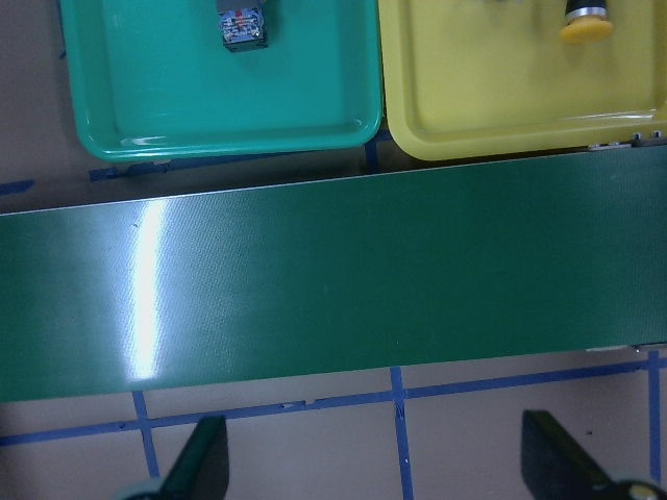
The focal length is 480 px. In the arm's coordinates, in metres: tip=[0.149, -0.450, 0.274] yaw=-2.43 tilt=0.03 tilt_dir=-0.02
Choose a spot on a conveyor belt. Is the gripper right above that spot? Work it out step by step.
Conveyor belt: pixel (334, 280)
Going straight down, the gripper lands at: (358, 300)
Offset right in the image ~ -0.019 m
Offset up in the image ~ 0.016 m
Image right, in the arm's axes = (cos(yaw), sin(yaw)) = (cos(-2.43), sin(-2.43)) = (-0.757, -0.653)
Image up, in the arm's axes = (-sin(yaw), cos(yaw)) = (0.653, -0.757)
Move = offset right * image right + offset up * image up = -0.019 * (-0.757, -0.653) + 0.016 * (0.653, -0.757) = (0.025, 0.000) m
Target = tip + move = (0.149, -0.450) + (0.025, 0.000) = (0.174, -0.450) m
Distance to move = sqrt(0.025**2 + 0.000**2) = 0.025 m
Lined up (within 0.02 m)? 0.025 >= 0.02, so no
